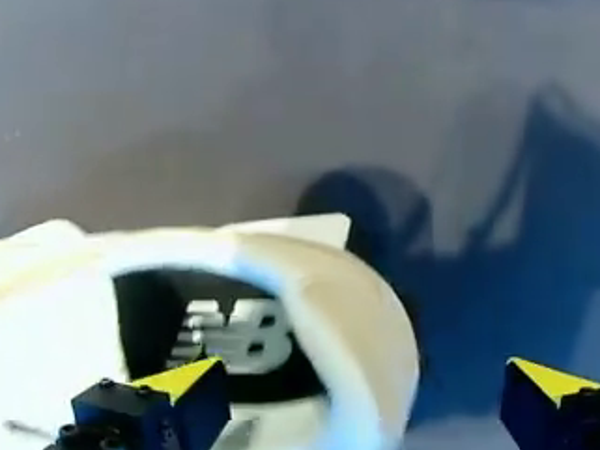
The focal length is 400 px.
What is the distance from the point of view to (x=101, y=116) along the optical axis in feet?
0.638

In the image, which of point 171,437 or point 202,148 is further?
point 202,148

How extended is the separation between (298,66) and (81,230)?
0.478 ft

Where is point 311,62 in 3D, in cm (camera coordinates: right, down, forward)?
(0.4, -8.3, 19.0)

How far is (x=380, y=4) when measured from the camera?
18.9cm

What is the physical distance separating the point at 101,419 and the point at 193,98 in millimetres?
161

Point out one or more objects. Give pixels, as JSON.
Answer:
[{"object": "dark insole", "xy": [214, 325]}]

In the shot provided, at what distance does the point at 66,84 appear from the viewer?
0.196 meters

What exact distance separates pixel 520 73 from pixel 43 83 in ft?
0.939

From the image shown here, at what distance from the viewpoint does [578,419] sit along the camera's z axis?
0.060 metres

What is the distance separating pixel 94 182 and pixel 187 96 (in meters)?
0.069

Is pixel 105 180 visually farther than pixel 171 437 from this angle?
Yes

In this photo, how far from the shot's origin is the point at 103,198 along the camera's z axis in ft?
0.635

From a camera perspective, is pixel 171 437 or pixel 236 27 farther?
pixel 236 27

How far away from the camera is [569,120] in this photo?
0.183 m

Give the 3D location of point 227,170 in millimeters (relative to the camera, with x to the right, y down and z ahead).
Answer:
(-36, -26, 191)

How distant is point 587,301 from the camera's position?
0.593ft

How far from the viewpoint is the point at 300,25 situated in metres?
0.190
